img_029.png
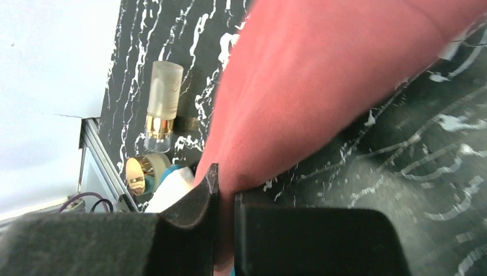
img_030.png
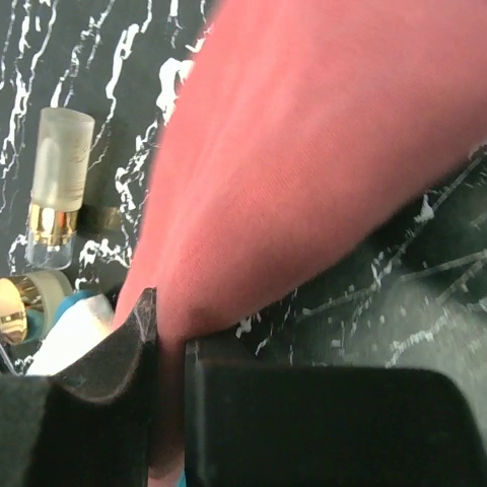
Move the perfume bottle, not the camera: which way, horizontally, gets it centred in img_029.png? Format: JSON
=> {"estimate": "right"}
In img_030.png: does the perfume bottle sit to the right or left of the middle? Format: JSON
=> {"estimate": "left"}
